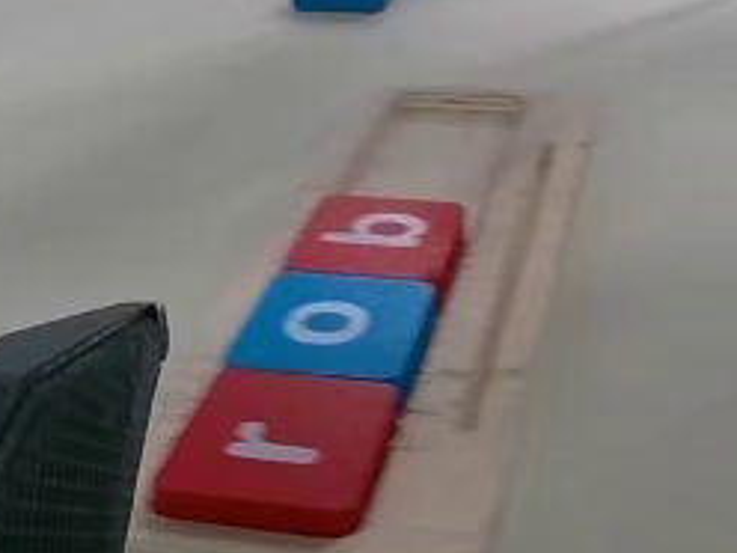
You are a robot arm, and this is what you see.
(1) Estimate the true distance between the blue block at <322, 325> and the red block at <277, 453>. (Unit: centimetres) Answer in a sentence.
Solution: Going straight from the blue block at <322, 325> to the red block at <277, 453> covers 3.2 centimetres.
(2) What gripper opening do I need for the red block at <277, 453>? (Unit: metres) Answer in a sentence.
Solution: Side to side, the width of the red block at <277, 453> is about 0.030 metres.
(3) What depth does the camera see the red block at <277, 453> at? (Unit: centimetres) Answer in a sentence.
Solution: The red block at <277, 453> is at a depth of 17.0 centimetres.
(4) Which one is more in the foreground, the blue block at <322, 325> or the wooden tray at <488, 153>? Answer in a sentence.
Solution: The nearer to the camera, of the blue block at <322, 325> and the wooden tray at <488, 153>, is the blue block.
